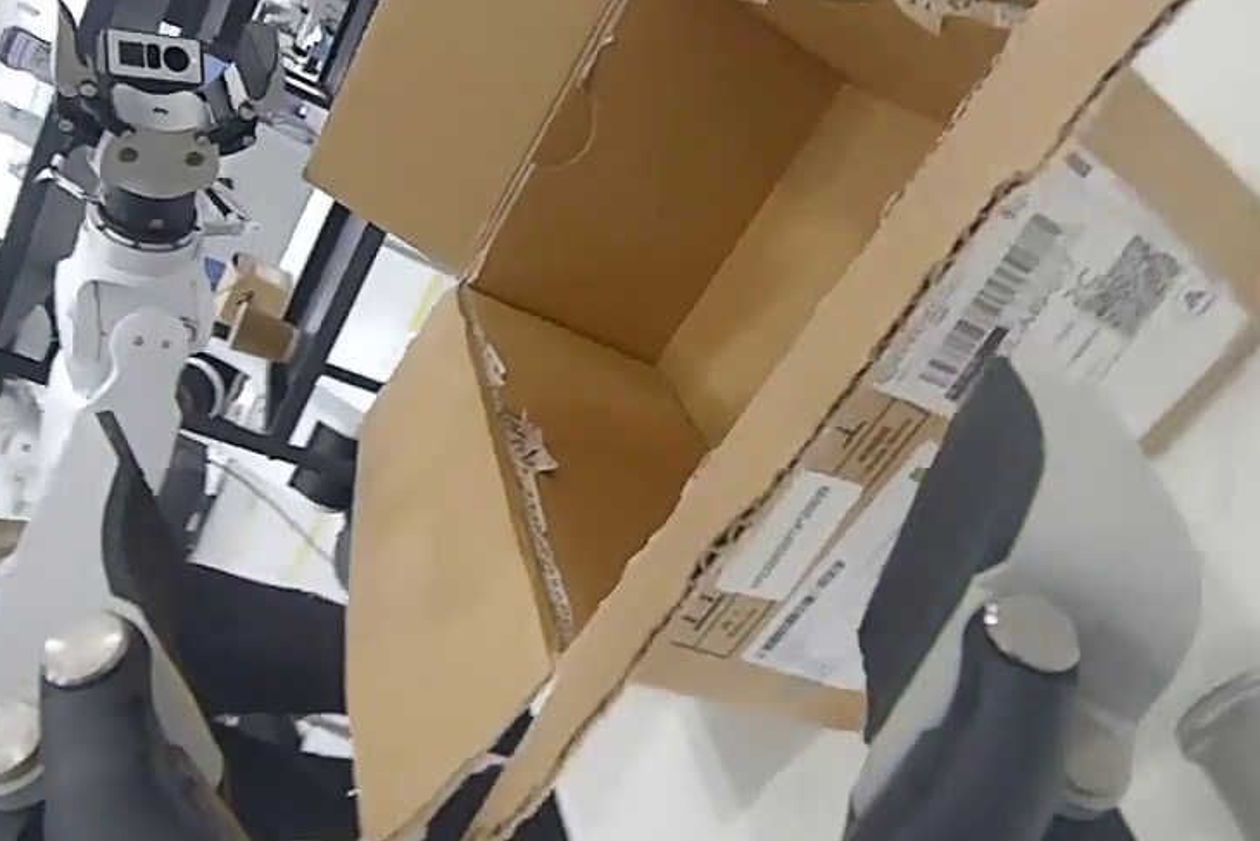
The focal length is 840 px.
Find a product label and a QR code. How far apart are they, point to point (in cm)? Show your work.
Product label: at (770, 560), depth ~ 26.9 cm
QR code: at (1129, 289), depth ~ 24.8 cm
Gap in the image plane ~ 13.7 cm
Depth gap = 26.9 - 24.8 = 2.1 cm
Straight-line distance = sqrt(gap in the image plane**2 + depth gap**2) = sqrt(13.7**2 + 2.1**2) = 13.9 cm
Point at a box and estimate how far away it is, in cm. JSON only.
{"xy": [730, 168], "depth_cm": 52.7}
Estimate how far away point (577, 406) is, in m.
0.459
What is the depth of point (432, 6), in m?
0.478
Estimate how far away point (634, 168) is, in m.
0.513
